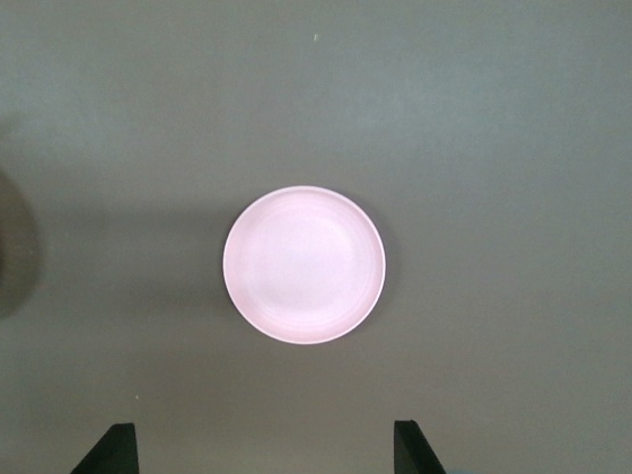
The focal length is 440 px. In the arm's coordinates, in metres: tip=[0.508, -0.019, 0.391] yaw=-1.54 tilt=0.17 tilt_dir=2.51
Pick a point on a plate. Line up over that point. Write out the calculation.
Plate: pixel (304, 261)
Going straight down, the gripper lands at: (315, 242)
Offset right in the picture ≈ -0.016 m
Offset up in the picture ≈ -0.025 m
Picture right, in the arm's axes = (cos(yaw), sin(yaw)) = (cos(-1.54), sin(-1.54)) = (0.031, -1.000)
Picture up, in the arm's axes = (-sin(yaw), cos(yaw)) = (1.000, 0.031)
Move = offset right * picture right + offset up * picture up = -0.016 * (0.031, -1.000) + (-0.025) * (1.000, 0.031) = (-0.025, 0.015) m
Goal = tip + move = (0.508, -0.019) + (-0.025, 0.015) = (0.483, -0.004) m
Length of the move = sqrt((-0.025)^2 + 0.015^2) = 0.029 m
Lined up before moving (within 0.02 m)? 0.029 >= 0.02, so no
